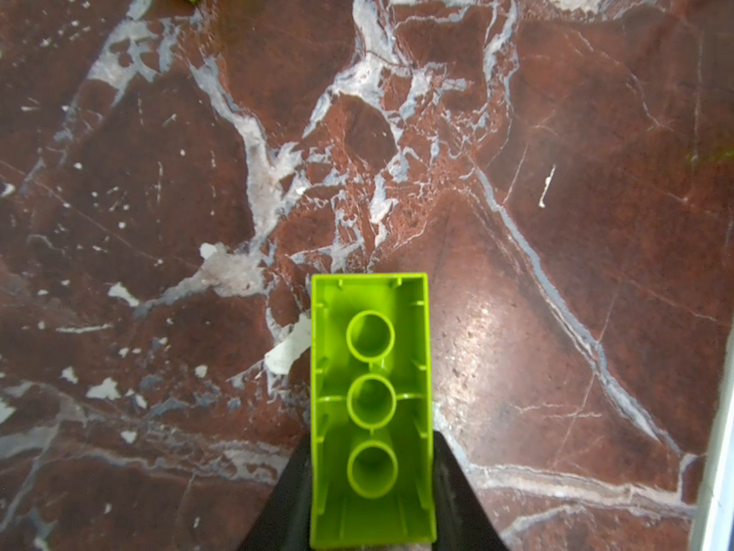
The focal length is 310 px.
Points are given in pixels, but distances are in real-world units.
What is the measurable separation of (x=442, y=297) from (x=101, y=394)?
11.4 centimetres

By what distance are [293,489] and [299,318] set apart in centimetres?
4.7

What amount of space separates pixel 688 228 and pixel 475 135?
0.091 meters

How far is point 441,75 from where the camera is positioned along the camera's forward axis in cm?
11.7

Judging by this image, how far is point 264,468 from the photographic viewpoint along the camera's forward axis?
9.9cm

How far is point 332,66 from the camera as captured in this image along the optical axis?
0.375ft

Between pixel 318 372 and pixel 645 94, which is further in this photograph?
pixel 645 94

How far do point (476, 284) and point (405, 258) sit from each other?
27mm

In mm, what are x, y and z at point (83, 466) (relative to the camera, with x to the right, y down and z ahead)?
(-86, 54, 96)

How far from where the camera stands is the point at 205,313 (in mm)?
103

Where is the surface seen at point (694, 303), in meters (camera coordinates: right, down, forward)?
(0.125, 0.010, 0.114)

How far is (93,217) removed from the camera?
0.104 meters

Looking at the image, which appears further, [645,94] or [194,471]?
[645,94]

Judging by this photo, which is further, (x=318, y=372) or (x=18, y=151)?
(x=18, y=151)

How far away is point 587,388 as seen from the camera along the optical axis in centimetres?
10.8

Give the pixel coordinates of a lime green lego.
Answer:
[372, 382]

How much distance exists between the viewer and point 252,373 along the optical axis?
0.102 metres

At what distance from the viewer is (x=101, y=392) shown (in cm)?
9.9
